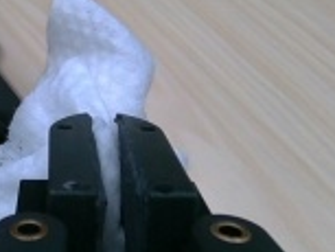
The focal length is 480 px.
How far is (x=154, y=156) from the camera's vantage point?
85 millimetres

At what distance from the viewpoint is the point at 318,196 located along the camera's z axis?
0.756ft

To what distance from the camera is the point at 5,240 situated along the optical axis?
0.198 feet

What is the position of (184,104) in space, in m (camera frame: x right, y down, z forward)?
(0.008, -0.011, 0.245)

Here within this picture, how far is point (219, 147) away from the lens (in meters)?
0.233

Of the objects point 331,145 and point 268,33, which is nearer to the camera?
point 331,145

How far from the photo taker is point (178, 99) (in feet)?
0.805

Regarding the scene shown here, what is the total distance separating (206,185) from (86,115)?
13.2 cm

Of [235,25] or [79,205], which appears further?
[235,25]

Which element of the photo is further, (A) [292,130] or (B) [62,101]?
(A) [292,130]

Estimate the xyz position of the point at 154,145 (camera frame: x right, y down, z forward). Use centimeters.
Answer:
(-0.3, 0.4, 8.9)

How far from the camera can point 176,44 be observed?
272 mm

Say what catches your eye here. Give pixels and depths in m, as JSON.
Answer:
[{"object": "crumpled white wipe", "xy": [95, 64], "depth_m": 0.097}]

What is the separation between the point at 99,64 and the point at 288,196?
15.0 cm

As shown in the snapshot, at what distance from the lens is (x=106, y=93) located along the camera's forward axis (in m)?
0.095

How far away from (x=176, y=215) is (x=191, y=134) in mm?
160

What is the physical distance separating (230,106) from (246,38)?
0.189ft

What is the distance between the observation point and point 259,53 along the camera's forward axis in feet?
0.936
